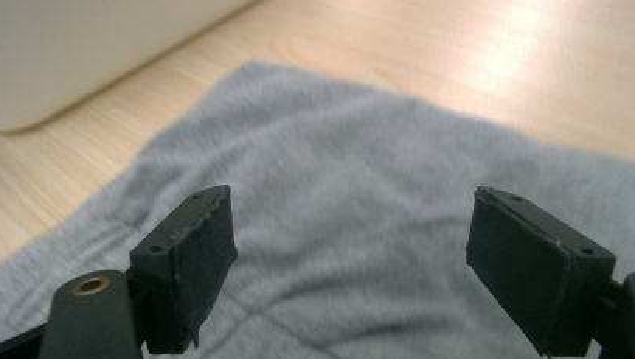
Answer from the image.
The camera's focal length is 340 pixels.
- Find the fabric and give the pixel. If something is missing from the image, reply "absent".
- (340,205)
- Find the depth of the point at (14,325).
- roughly 14.5 cm
